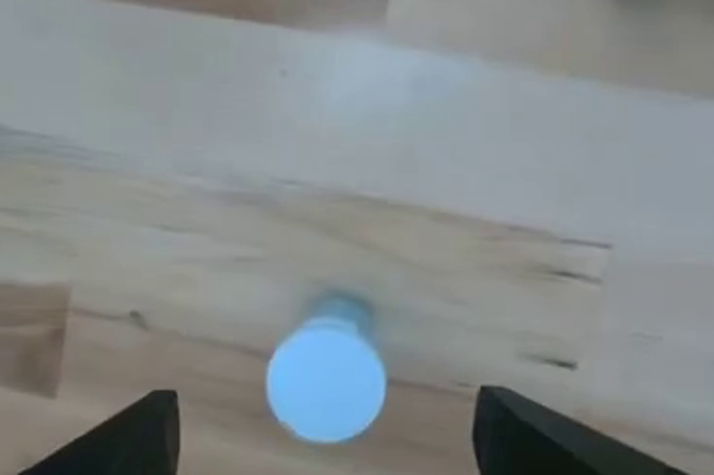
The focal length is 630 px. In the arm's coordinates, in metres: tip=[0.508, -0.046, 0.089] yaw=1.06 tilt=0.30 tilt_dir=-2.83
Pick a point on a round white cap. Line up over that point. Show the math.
Round white cap: at (327, 383)
Spot straight below the gripper: (349, 380)
Offset right in the picture ≈ -0.005 m
Offset up in the picture ≈ -0.002 m
Picture right, in the arm's axes = (cos(yaw), sin(yaw)) = (cos(1.06), sin(1.06)) = (0.489, 0.872)
Picture up, in the arm's axes = (-sin(yaw), cos(yaw)) = (-0.872, 0.489)
Move = offset right · picture right + offset up · picture up = -0.005 · (0.489, 0.872) + (-0.002) · (-0.872, 0.489) = (-0.001, -0.005) m
Goal = tip + move = (0.508, -0.046) + (-0.001, -0.005) = (0.507, -0.051) m
Length of the move = √((-0.001)² + (-0.005)²) = 0.005 m
Already lined up (within 0.02 m)? 0.005 < 0.02, so yes
